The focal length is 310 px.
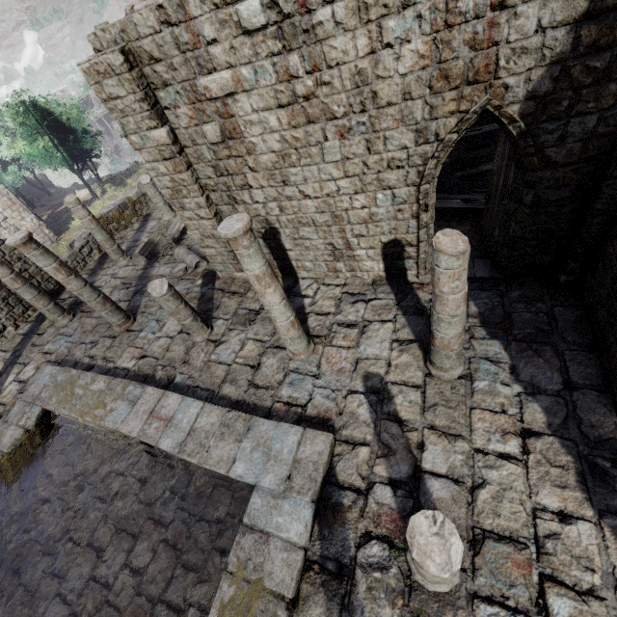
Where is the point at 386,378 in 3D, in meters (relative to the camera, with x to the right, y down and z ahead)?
(1.74, 1.57, 6.91)

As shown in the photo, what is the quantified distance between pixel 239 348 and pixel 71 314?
8.30 meters

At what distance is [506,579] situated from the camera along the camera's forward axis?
14.4 ft

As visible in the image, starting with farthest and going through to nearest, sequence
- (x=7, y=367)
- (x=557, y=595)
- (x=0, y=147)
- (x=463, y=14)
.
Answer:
(x=0, y=147), (x=7, y=367), (x=463, y=14), (x=557, y=595)

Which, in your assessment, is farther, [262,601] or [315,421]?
[315,421]

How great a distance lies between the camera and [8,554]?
6980 mm

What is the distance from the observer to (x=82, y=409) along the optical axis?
8359mm

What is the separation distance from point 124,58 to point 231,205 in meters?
3.66

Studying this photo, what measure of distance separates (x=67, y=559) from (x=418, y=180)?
10974 mm

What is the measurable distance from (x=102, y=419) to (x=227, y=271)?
5647 millimetres

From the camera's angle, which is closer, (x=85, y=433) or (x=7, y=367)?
(x=85, y=433)

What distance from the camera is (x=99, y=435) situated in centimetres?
840

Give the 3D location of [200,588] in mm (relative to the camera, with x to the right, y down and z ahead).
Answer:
(-1942, 5014, 5523)

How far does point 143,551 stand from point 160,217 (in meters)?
15.5

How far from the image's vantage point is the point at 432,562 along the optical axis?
10.2ft

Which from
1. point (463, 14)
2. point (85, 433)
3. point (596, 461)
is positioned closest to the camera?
point (463, 14)

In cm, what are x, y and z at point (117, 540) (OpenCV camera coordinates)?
(-401, 486, 647)

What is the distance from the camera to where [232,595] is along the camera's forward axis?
15.9ft

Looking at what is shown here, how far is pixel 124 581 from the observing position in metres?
5.93

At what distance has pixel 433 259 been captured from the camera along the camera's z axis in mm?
4602

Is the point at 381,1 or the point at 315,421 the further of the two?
the point at 315,421

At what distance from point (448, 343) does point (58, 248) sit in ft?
88.7

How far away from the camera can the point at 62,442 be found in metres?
8.66
